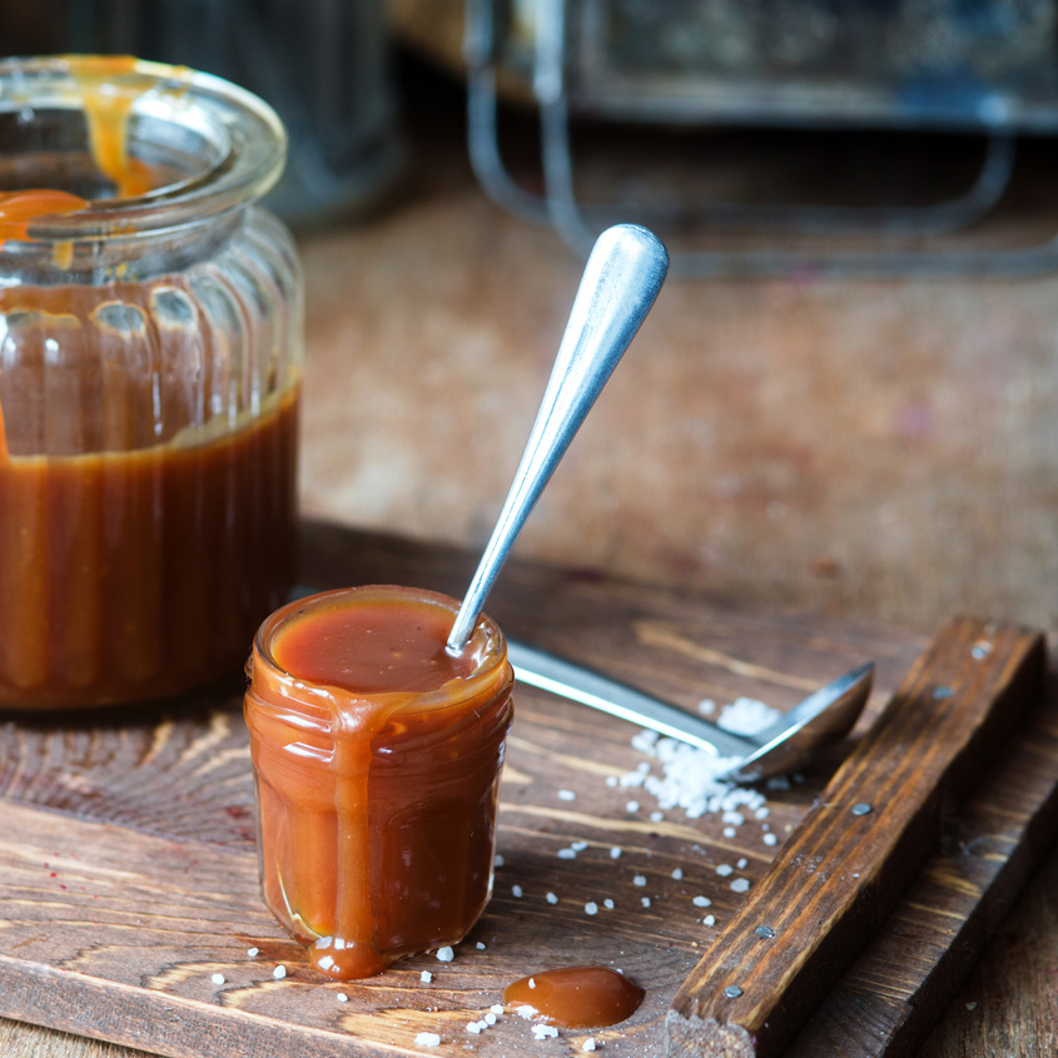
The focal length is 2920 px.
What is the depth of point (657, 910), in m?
0.57
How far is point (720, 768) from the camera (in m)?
0.61
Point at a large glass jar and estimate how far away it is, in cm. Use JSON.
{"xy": [64, 385], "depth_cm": 59.9}
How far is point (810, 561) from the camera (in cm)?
75.6
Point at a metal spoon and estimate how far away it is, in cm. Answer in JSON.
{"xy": [572, 386], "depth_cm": 54.4}
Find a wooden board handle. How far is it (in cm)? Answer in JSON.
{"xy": [853, 854], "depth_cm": 57.0}
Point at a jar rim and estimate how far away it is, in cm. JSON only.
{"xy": [63, 90], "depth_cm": 65.2}
